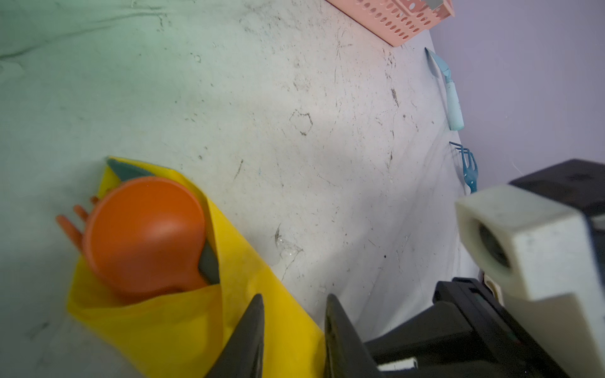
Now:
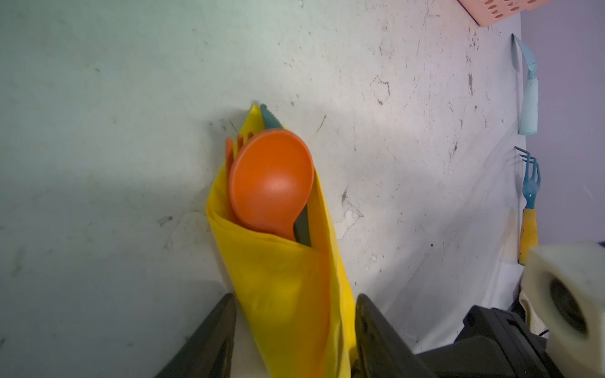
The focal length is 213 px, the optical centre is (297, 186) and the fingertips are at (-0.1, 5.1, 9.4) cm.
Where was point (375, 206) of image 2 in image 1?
[315, 236]
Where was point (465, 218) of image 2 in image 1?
[415, 220]
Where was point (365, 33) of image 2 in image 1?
[276, 73]
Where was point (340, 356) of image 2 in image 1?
out of view
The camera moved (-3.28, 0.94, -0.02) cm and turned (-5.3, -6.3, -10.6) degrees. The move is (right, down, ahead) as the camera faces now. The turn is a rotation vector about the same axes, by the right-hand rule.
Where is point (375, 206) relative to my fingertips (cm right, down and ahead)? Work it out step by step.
Same point in image 1: (315, 236)
Lens distortion: small
With the camera's turn undone = (315, 236) rotated by (5.3, 6.3, 10.6) degrees = (331, 221)
Parallax in x = 331 − 375 = -44 px
Pixels from centre = 331 − 297 = 34 px
Depth = (focal length × move right − pixels from centre × move ahead) ÷ parallax = (213 × (-3.28) − 34 × (-0.02)) ÷ (-44) = (-698.64 − (-0.68)) ÷ (-44) = -697.96 ÷ (-44) = 15.9 cm
Right of the camera = (x − centre x) × depth ÷ focal length = (375 − 297) × 15.9 ÷ 213 = 5.8 cm
Down from the camera = (y − centre y) × depth ÷ focal length = (206 − 186) × 15.9 ÷ 213 = 1.5 cm
From the fingertips = (right, down, depth) − fingertips = (5.8, 1.5, 15.9) − (-0.1, 5.1, 9.4) = (5.9, -3.6, 6.5) cm
Between the fingers? no
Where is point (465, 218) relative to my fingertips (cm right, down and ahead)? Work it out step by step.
Same point in image 1: (415, 220)
Lens distortion: small
With the camera's turn undone = (415, 220) rotated by (5.3, 6.3, 10.6) degrees = (438, 226)
Parallax in x = 438 − 465 = -27 px
Pixels from centre = 438 − 297 = 141 px
Depth = (focal length × move right − pixels from centre × move ahead) ÷ parallax = (213 × (-3.28) − 141 × (-0.02)) ÷ (-27) = (-698.64 − (-2.82)) ÷ (-27) = -695.82 ÷ (-27) = 25.8 cm
Right of the camera ≈ 20.5 cm
Down from the camera ≈ 3.7 cm
From the fingertips = (right, down, depth) − fingertips = (20.5, 3.7, 25.8) − (-0.1, 5.1, 9.4) = (20.6, -1.4, 16.4) cm
Between the fingers? no
